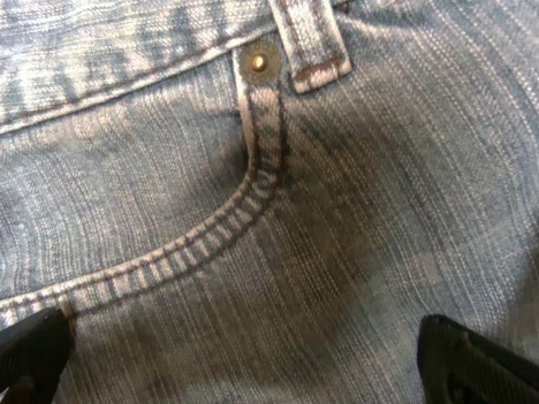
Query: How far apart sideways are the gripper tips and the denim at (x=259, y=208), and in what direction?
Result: right: 0.004 m
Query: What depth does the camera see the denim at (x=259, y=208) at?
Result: approximately 0.108 m
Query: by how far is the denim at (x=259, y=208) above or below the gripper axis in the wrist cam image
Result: up: 0.022 m
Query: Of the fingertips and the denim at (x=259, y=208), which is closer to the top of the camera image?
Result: the denim at (x=259, y=208)
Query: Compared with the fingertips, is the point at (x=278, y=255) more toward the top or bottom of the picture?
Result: top
